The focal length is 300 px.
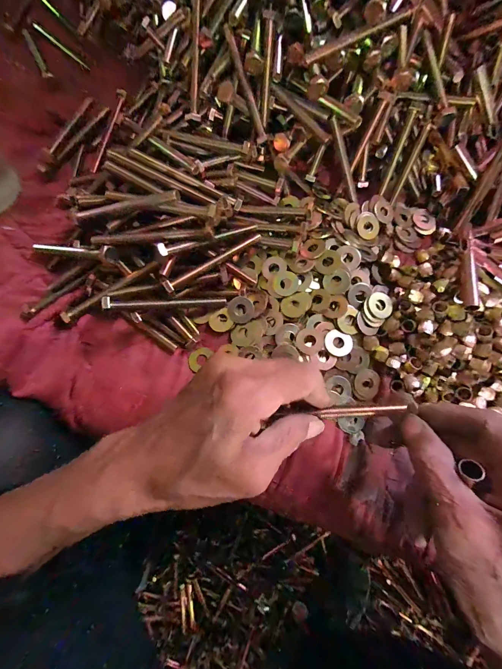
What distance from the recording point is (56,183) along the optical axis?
330mm

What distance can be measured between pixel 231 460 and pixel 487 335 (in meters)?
0.24

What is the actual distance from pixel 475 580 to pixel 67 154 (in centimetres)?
48.3

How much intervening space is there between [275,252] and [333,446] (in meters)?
0.19

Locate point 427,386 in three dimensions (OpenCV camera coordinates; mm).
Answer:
(158, 46, 268)

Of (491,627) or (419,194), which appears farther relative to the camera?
(419,194)

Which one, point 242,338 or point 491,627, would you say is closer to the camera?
point 491,627

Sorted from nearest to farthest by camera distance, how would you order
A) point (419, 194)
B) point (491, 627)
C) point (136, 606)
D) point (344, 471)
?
point (491, 627)
point (344, 471)
point (419, 194)
point (136, 606)

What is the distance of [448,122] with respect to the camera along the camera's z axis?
0.974ft

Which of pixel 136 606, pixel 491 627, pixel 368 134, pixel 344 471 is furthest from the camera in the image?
pixel 136 606

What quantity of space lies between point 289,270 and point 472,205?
192mm

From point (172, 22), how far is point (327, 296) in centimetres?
33.4

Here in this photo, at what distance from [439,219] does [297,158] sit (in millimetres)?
166

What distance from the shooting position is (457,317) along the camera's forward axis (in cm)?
25.4

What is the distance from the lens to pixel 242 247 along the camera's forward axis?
11.11 inches

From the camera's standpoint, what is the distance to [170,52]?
1.031 ft

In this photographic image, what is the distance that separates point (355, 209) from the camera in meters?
0.30

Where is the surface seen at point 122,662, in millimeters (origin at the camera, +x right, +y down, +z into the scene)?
(-213, 549, 524)

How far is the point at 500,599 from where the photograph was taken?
14.9cm

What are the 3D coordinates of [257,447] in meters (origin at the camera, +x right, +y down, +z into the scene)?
(0.004, 0.063, 0.170)

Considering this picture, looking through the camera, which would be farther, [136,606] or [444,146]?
[136,606]

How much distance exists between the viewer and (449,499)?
0.16m

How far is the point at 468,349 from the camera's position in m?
0.26
